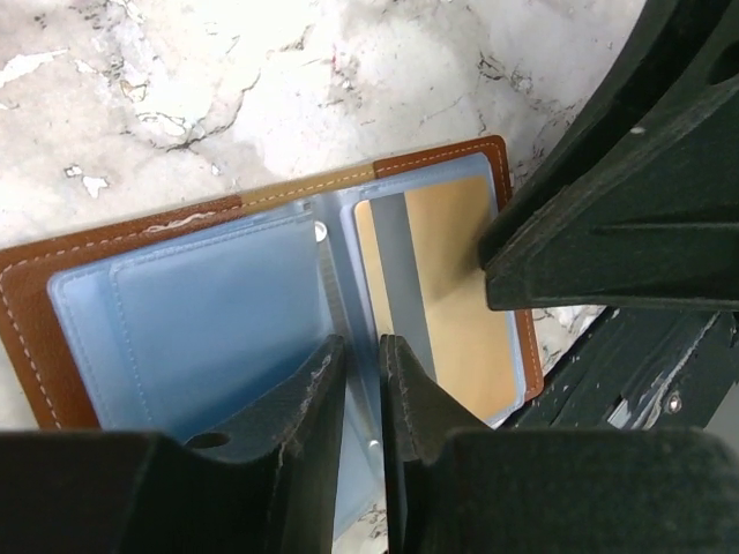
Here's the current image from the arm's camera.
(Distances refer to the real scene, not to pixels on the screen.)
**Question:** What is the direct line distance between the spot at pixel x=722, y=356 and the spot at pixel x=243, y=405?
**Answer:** 300mm

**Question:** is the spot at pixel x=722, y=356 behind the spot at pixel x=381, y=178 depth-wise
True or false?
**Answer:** true

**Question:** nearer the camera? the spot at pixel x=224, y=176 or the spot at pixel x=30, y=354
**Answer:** the spot at pixel x=30, y=354

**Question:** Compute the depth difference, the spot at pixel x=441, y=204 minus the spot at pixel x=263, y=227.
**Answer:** 31mm

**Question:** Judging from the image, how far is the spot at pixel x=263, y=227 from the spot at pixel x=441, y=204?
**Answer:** 62mm

